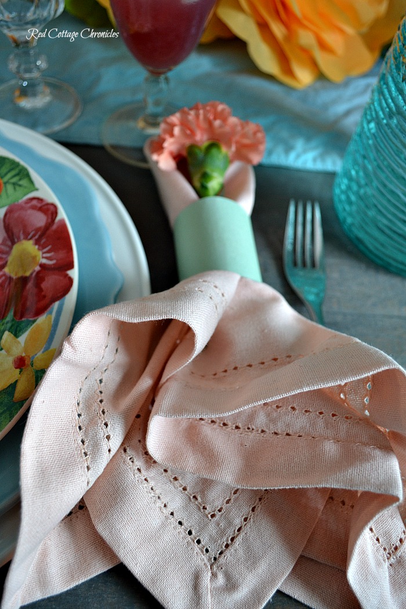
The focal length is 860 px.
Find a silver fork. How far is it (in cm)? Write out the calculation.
Position in the image: (305, 255)
Endpoints: (300, 202), (315, 321)
Apparent size = sqrt((315 - 300)^2 + (321 - 202)^2) = 120 px
Physical size ≈ 6.4 cm
Depth = focal length * physical size / apparent size = 860 * 6.4 / 120 = 45.9 cm
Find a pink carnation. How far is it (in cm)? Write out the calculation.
Position in the image: (207, 131)
Endpoints: (152, 142), (264, 133)
Apparent size = sqrt((264 - 152)^2 + (142 - 133)^2) = 112 px
Physical size ≈ 6.1 cm
Depth = focal length * physical size / apparent size = 860 * 6.1 / 112 = 46.8 cm
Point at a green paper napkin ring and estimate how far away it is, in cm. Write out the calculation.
Position in the image: (216, 239)
Endpoints: (176, 219), (258, 262)
Apparent size = sqrt((258 - 176)^2 + (262 - 219)^2) = 93 px
Physical size ≈ 4.7 cm
Depth = focal length * physical size / apparent size = 860 * 4.7 / 93 = 43.5 cm
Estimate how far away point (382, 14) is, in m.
0.539
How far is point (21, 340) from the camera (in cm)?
36.9
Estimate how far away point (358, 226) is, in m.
0.464
